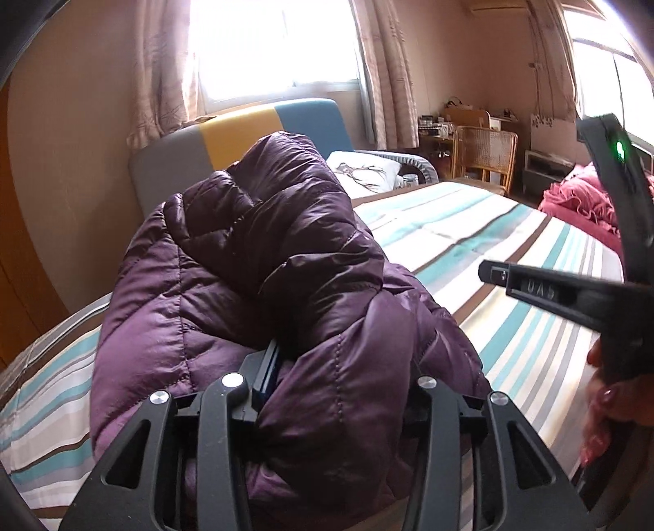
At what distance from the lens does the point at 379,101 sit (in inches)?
51.89

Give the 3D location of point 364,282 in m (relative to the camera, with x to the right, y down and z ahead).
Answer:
(0.017, 0.004, 0.106)

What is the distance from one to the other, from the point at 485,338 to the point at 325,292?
0.181m

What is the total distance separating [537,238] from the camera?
1.044ft

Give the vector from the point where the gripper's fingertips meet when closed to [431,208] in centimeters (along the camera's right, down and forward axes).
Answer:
(20.4, -15.7, 31.2)

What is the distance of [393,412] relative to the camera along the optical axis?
65 millimetres

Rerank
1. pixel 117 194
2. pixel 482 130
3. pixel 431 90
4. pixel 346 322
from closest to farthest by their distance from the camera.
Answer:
pixel 346 322, pixel 117 194, pixel 482 130, pixel 431 90

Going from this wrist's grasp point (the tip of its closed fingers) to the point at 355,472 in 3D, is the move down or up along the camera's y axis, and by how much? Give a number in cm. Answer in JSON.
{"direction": "down", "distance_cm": 2.5}

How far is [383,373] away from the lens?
7.1 cm

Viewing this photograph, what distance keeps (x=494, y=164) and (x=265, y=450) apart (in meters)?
1.748

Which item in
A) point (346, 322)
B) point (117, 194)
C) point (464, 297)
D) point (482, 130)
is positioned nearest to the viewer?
point (346, 322)

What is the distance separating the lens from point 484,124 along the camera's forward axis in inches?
57.14

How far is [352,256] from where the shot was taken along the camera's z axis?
11.0cm

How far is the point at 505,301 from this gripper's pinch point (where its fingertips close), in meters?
0.218

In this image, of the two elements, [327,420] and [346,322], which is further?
[346,322]

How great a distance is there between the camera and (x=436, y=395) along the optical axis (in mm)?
68

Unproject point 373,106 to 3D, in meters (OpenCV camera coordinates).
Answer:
(0.311, -1.063, 1.345)

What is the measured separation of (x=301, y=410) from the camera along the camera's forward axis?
6.6 cm

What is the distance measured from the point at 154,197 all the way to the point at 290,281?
1037 mm

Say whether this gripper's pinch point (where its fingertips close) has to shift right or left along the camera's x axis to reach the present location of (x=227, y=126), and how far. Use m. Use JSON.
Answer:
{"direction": "left", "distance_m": 0.432}

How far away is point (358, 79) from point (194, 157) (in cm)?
120.4

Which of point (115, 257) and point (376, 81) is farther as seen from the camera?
point (376, 81)

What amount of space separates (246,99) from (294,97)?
0.298 meters

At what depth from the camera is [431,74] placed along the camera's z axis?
4.990 ft

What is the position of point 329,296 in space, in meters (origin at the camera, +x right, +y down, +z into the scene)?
(0.002, 0.010, 0.099)

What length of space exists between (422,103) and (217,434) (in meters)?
2.314
